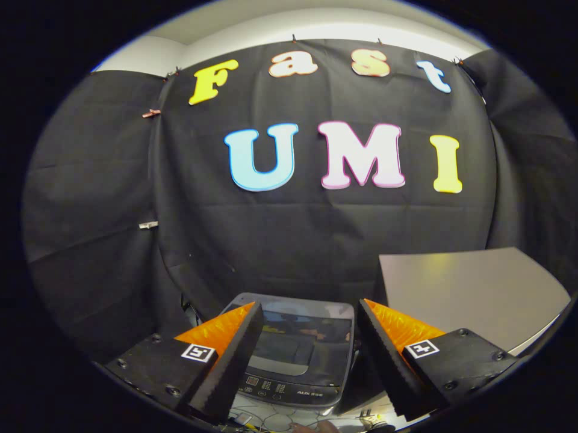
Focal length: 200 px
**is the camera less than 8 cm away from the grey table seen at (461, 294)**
no

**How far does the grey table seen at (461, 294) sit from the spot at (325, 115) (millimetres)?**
roughly 815 mm

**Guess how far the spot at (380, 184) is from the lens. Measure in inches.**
roughly 28.5 in

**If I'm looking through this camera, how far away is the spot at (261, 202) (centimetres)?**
roughly 82.7 cm

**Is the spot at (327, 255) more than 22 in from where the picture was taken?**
yes

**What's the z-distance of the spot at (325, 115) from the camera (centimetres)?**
roughly 70.9 cm

